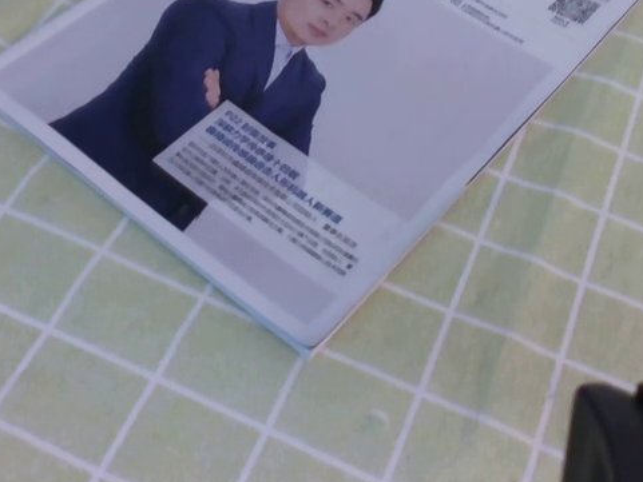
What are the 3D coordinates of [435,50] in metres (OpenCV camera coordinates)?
(0.059, -0.100, 0.424)

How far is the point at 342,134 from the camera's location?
15.33 inches

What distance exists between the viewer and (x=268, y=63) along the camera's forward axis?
0.408 meters

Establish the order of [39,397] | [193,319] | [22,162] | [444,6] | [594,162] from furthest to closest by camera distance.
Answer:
[444,6] → [594,162] → [22,162] → [193,319] → [39,397]

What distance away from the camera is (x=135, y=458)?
0.303 m

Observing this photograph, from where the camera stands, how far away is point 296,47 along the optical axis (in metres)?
0.415

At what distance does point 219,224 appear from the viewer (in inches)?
14.04

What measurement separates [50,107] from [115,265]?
0.301ft

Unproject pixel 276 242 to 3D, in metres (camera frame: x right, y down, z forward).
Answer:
(-0.020, 0.001, 0.355)

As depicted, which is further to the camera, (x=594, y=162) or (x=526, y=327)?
(x=594, y=162)

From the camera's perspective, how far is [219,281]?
0.342 meters

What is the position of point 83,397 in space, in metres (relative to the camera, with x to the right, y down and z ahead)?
(-0.092, 0.060, 0.313)

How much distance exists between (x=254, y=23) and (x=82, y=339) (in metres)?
0.191

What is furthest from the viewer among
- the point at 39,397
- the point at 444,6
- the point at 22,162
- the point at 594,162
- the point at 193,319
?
the point at 444,6

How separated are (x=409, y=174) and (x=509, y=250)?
0.058m

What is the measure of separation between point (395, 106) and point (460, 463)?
17.6 cm

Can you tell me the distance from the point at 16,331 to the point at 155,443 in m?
0.073

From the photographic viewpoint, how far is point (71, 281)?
0.337m

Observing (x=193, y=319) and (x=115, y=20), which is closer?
(x=193, y=319)

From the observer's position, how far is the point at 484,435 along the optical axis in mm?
321

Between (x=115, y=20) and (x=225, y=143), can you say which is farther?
(x=115, y=20)

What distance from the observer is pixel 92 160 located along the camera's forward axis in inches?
14.43

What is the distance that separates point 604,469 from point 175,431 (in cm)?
23.3
